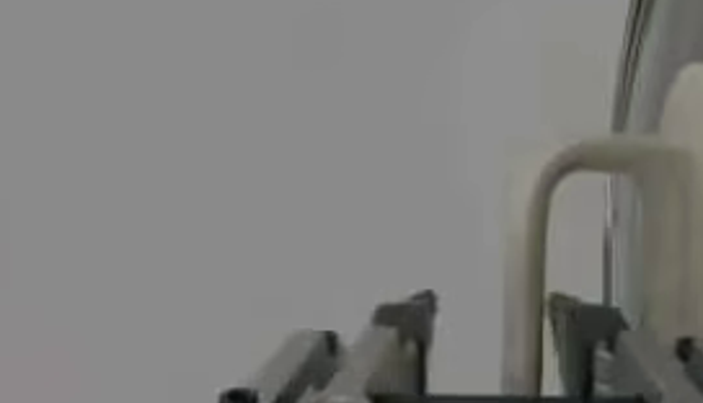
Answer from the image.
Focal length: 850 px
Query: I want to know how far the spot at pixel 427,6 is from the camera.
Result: It's 49.8 centimetres away.
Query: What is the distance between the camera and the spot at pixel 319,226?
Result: Depth: 51.0 centimetres.
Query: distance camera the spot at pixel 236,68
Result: Roughly 50.5 centimetres from the viewpoint.
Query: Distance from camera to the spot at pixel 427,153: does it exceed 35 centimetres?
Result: yes
